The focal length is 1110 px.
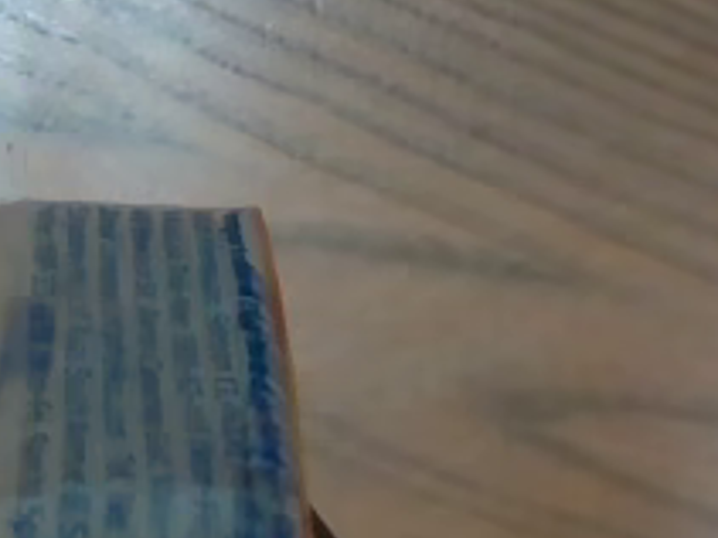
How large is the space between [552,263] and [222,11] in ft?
0.27

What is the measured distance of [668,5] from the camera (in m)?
0.17

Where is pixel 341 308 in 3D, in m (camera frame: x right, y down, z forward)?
(-0.004, 0.008, 0.235)

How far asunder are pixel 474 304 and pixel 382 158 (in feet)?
0.15

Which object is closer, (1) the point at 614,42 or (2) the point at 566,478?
(1) the point at 614,42

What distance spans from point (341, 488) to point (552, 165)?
12.6 centimetres

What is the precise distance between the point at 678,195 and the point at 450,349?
6.0 centimetres

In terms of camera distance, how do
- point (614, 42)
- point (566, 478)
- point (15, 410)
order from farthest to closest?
1. point (566, 478)
2. point (614, 42)
3. point (15, 410)

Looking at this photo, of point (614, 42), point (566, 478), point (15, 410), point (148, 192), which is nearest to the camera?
point (15, 410)

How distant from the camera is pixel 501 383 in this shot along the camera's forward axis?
0.831 ft

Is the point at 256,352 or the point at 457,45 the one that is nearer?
the point at 256,352

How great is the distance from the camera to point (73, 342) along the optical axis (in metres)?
0.07

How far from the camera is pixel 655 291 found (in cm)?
22.6

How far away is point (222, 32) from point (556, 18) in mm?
50

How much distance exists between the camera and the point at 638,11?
173 millimetres

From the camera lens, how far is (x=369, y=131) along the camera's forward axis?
194 mm

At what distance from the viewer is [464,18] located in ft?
0.57

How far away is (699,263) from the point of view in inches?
8.65

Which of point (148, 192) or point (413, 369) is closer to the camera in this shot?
point (148, 192)

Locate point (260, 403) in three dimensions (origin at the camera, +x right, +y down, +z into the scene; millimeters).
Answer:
(-7, 9, 73)

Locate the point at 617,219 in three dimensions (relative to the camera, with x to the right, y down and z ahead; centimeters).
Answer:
(4.3, -0.9, 21.0)

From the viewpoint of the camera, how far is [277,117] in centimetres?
19.1
